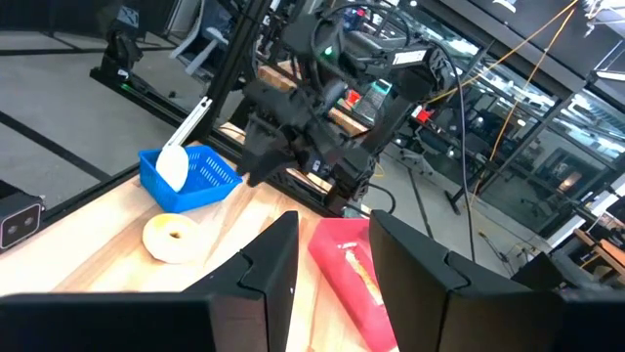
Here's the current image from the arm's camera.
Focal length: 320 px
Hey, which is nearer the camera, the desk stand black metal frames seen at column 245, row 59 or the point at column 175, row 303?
The point at column 175, row 303.
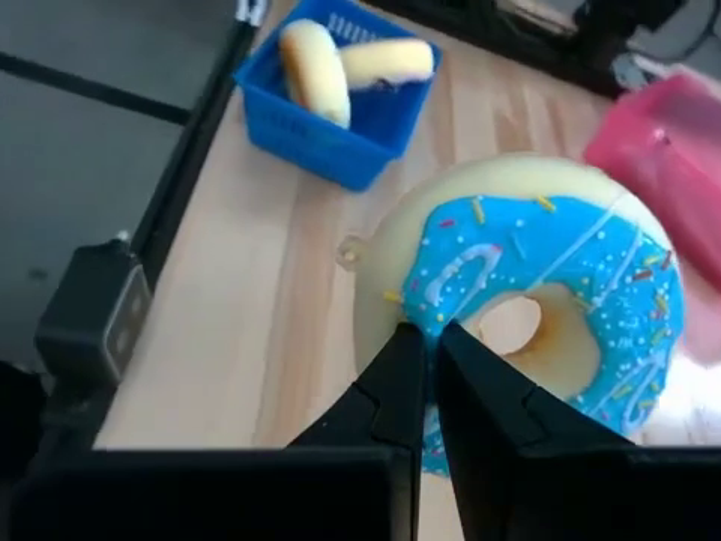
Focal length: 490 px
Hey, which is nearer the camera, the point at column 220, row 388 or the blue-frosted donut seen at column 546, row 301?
The blue-frosted donut seen at column 546, row 301.
